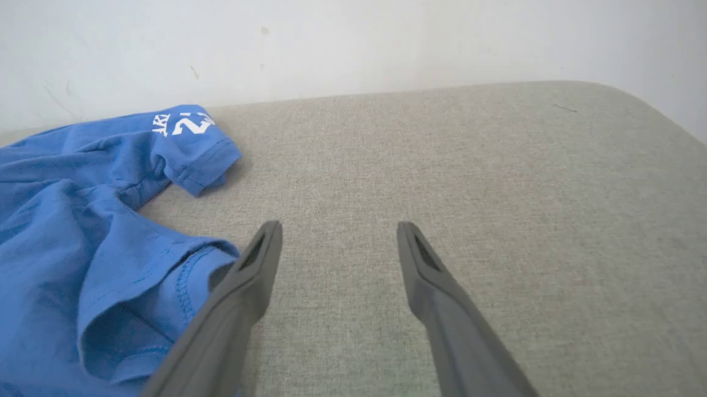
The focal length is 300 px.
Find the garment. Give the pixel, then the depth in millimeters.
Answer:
(59, 248), 156 millimeters

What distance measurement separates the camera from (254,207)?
0.21 meters

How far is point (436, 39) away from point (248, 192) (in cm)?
35.6

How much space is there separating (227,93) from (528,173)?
0.44 m

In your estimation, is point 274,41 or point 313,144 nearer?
point 313,144

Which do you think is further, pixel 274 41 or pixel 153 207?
pixel 274 41

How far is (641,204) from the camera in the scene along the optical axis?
0.20 m

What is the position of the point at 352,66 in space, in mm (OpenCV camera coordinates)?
(-3, -198, 448)

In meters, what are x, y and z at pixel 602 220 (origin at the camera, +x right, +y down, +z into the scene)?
(0.156, 0.014, 0.194)

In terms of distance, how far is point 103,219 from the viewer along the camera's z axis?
176mm

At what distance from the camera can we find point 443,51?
434 mm

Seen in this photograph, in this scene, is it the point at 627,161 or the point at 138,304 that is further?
the point at 627,161

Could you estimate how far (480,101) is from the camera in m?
0.32

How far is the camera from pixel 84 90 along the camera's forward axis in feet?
1.52

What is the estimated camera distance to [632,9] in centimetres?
39.3

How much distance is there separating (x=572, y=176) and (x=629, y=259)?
0.07 m

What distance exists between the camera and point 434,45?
16.88 inches

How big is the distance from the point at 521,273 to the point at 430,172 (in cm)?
9.1
